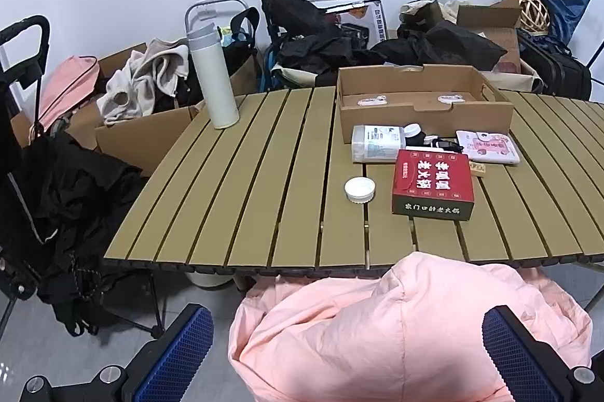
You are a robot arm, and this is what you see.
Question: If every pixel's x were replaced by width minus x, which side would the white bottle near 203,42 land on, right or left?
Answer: right

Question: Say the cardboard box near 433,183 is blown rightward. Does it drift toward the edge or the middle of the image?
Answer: the edge

